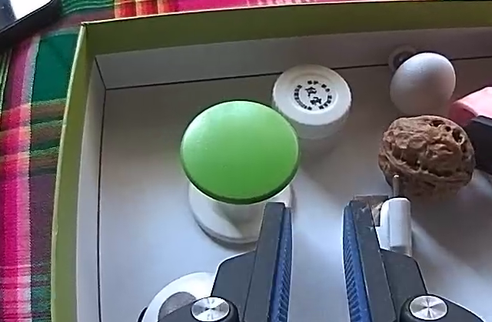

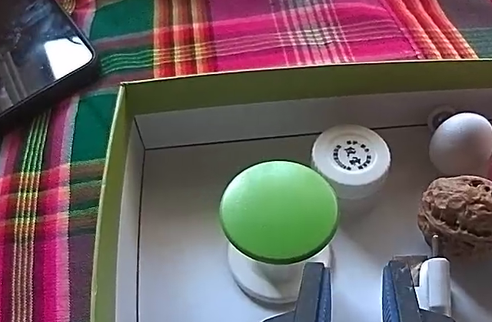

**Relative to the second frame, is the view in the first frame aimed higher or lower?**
lower

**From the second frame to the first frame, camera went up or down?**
down

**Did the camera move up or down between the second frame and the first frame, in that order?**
down

